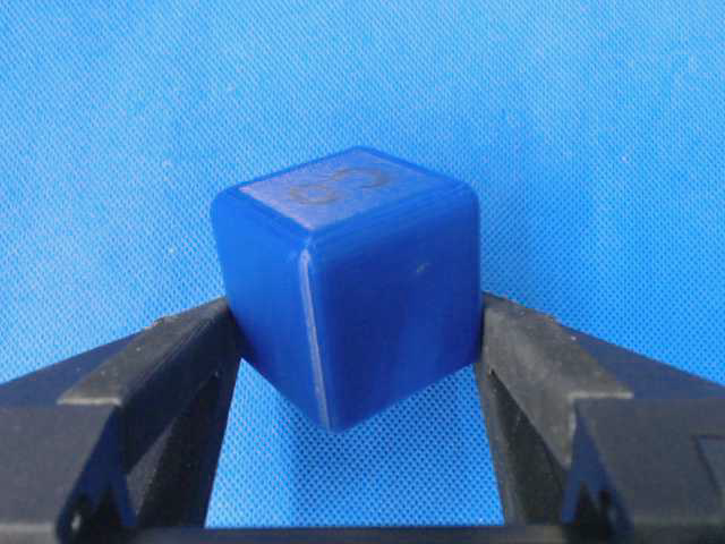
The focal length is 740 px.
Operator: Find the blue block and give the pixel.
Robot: x=346, y=278
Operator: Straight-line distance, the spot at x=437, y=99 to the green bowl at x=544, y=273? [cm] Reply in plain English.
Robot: I can't find the green bowl in this picture.
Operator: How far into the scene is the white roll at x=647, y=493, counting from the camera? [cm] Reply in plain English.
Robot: I don't see any white roll in this image.
